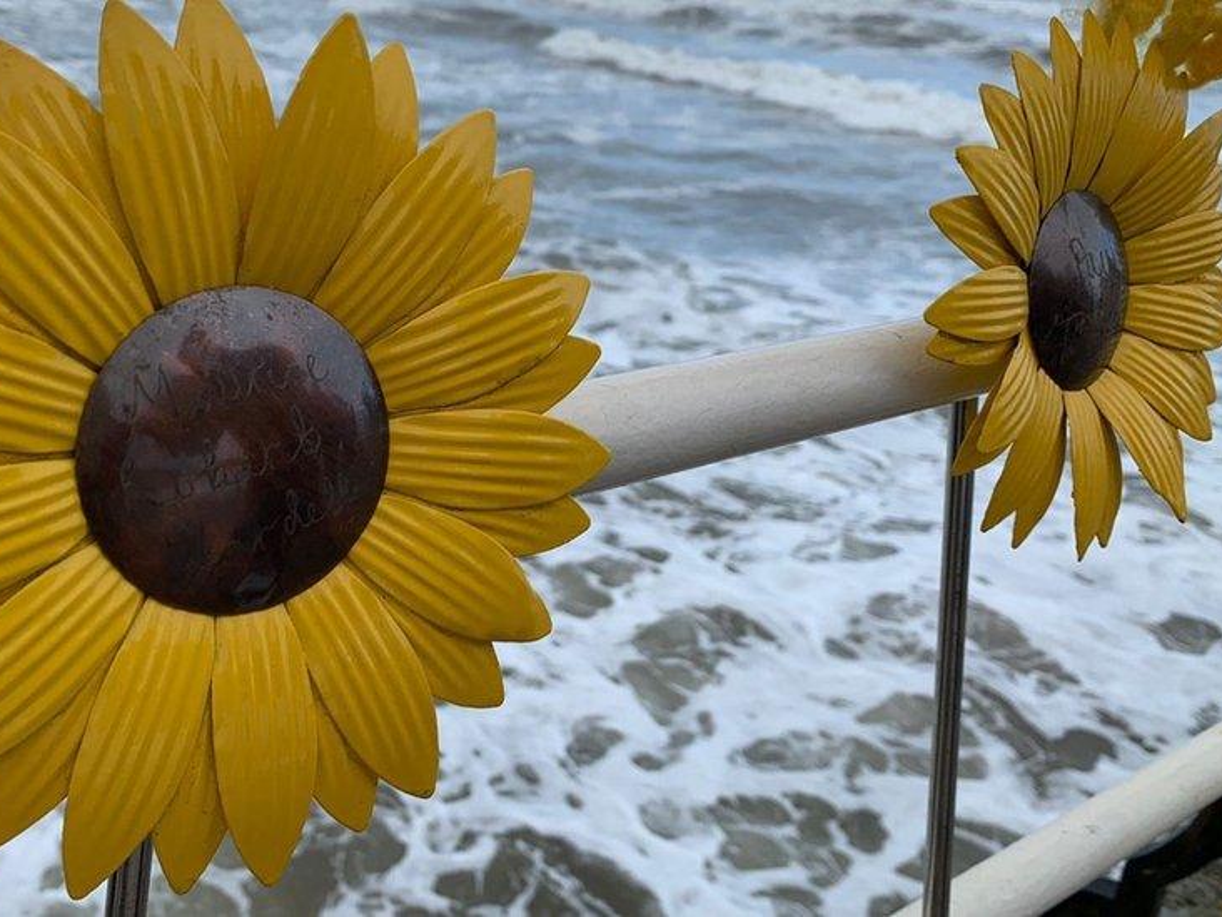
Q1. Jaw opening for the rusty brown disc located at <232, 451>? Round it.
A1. 11 centimeters

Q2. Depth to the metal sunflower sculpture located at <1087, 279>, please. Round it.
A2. 114 centimeters

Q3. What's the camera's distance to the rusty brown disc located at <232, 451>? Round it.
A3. 83 centimeters

